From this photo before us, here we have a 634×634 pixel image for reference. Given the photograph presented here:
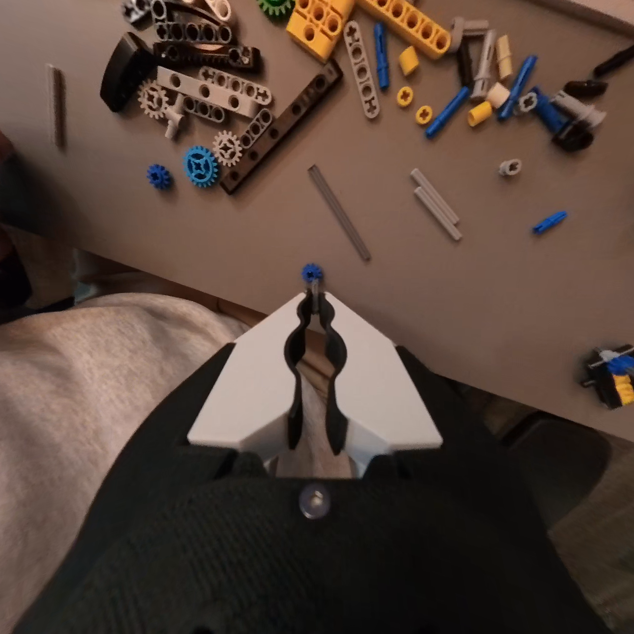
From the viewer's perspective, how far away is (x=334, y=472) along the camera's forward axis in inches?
7.90

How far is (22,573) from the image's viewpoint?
0.11 m

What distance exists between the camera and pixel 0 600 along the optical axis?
108 mm

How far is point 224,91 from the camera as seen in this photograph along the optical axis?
139mm

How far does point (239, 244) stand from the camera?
18.1 cm

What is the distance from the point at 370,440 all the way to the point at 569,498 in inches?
11.77

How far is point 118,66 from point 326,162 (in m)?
0.11

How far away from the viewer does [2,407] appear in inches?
5.54

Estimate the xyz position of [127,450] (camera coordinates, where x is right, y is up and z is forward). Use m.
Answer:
(-0.044, -0.031, 0.062)

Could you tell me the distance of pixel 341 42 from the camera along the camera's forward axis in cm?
13.2

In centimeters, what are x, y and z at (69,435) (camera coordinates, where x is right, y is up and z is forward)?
(-13.8, -6.6, 14.8)

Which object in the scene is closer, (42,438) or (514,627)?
(514,627)

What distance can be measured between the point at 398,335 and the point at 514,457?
0.16 m

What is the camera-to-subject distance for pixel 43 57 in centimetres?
14.8

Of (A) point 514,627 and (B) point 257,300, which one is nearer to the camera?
(A) point 514,627

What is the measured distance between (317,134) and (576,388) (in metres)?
0.25

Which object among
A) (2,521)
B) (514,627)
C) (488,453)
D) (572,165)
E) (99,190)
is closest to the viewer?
(514,627)

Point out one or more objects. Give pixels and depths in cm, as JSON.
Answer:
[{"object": "counter", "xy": [446, 308], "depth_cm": 18.2}, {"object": "small black-and-yellow part-built block", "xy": [614, 380], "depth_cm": 17.8}, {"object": "small blue gear", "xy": [311, 271], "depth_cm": 17.7}, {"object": "light-blue gear", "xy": [200, 166], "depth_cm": 15.9}]
